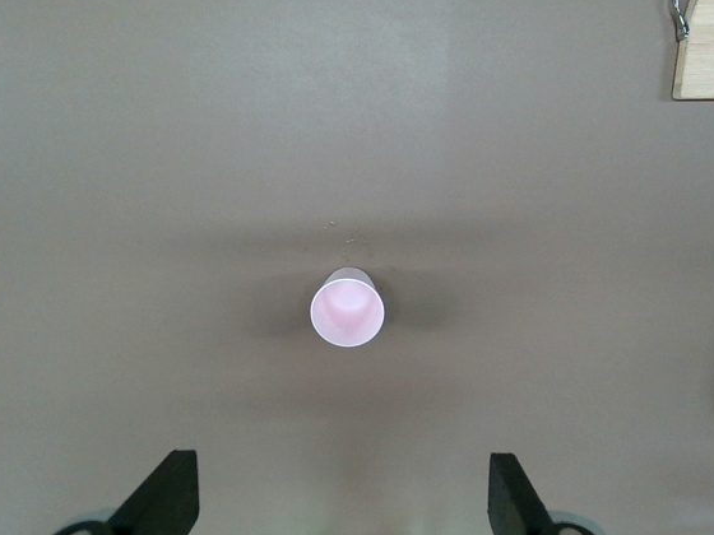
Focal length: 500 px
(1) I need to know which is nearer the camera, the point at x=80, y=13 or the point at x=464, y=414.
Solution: For the point at x=80, y=13 versus the point at x=464, y=414, closer to the camera is the point at x=80, y=13.
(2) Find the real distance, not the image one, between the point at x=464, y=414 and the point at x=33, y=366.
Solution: A straight line from the point at x=464, y=414 to the point at x=33, y=366 would be 0.544 m long.
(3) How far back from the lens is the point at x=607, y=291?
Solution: By my estimate, the point at x=607, y=291 is 0.590 m from the camera.
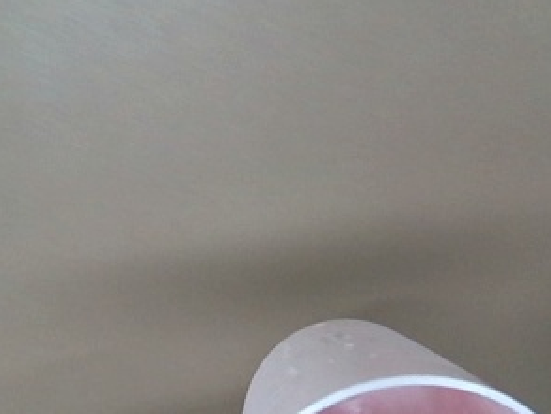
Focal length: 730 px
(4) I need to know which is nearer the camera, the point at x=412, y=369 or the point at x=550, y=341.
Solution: For the point at x=412, y=369 versus the point at x=550, y=341, closer to the camera is the point at x=412, y=369.
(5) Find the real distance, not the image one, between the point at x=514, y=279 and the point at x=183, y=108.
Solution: A straight line from the point at x=514, y=279 to the point at x=183, y=108 would be 0.153 m long.
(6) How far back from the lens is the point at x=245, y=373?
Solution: By my estimate, the point at x=245, y=373 is 0.301 m from the camera.
